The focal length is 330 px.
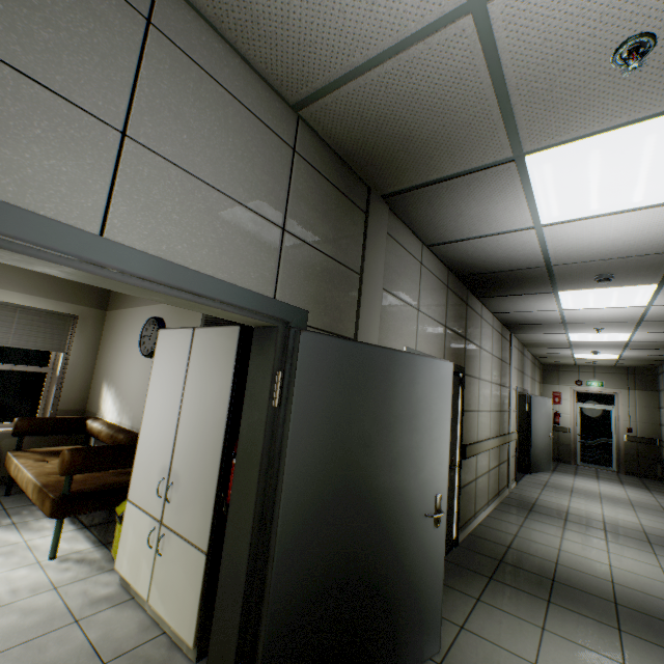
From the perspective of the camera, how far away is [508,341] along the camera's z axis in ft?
23.4

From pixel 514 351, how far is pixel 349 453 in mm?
6992

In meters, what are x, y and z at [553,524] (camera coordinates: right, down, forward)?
(3.45, 2.99, 5.16)

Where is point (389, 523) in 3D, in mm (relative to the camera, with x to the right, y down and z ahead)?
(363, 1206, 2092)

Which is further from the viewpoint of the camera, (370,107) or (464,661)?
(464,661)

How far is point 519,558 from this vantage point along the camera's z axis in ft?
12.8

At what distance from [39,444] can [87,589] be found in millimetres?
3224

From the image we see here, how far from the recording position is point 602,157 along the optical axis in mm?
1997

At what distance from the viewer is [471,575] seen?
3422mm

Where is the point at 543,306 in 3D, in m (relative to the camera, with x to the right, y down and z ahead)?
(3.24, -0.39, 5.09)

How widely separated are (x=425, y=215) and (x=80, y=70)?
7.86 ft

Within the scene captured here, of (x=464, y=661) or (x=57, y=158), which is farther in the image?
(x=464, y=661)

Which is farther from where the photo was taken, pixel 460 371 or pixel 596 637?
pixel 460 371

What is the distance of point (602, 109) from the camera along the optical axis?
5.52ft

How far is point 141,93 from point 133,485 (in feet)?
9.39

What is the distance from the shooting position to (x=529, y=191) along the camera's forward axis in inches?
94.7

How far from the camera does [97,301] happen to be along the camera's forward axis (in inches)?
213

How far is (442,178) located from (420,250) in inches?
41.0

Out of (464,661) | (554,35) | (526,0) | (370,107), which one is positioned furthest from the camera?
(464,661)

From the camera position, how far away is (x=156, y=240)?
129 cm

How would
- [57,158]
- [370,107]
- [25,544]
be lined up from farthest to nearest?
[25,544]
[370,107]
[57,158]

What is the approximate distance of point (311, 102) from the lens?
6.02ft

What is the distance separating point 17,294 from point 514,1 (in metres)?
6.17
